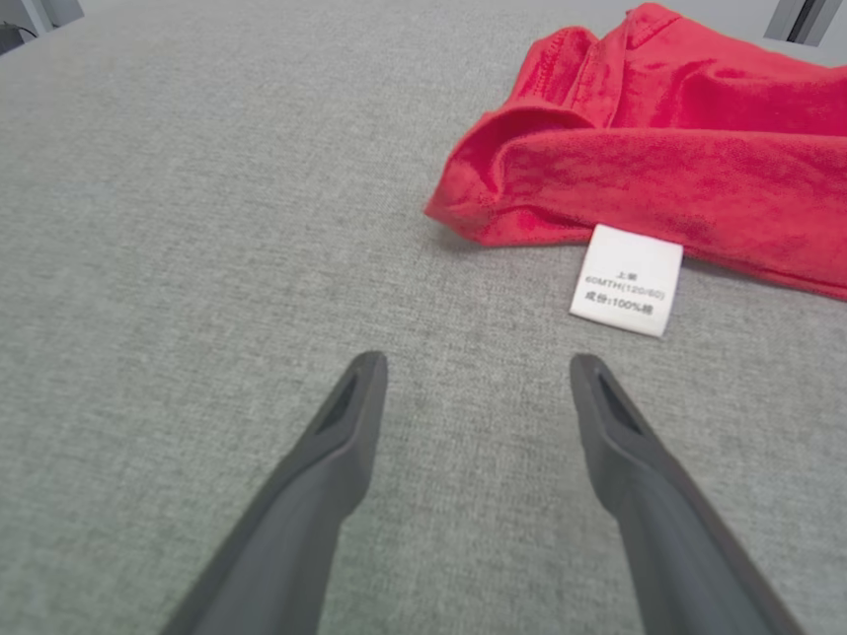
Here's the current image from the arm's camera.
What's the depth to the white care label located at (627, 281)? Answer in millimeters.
137 mm.
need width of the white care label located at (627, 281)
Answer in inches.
1.1 in.
